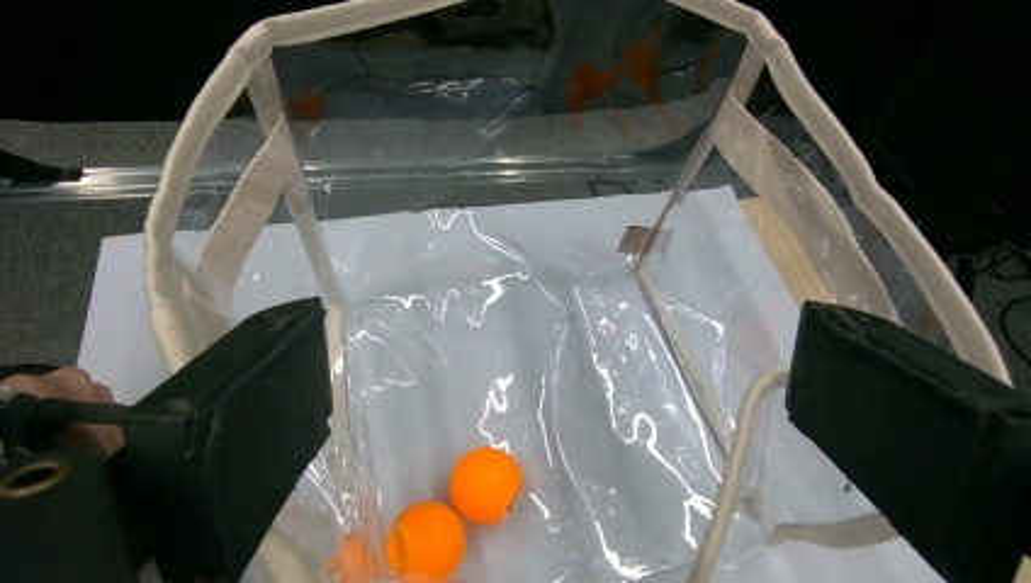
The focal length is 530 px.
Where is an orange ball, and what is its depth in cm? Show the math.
Pixel: (487, 474)
Edge pixels: (467, 518), (501, 451)
Size in pixels = √((501 − 467)² + (518 − 451)²) = 75 px
Physical size ≈ 3.9 cm
Distance = focal length × physical size / size in pixels = 530 × 3.9 / 75 = 27.6 cm
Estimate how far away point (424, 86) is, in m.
0.267
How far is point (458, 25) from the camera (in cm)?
24.5
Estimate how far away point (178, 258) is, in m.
0.144
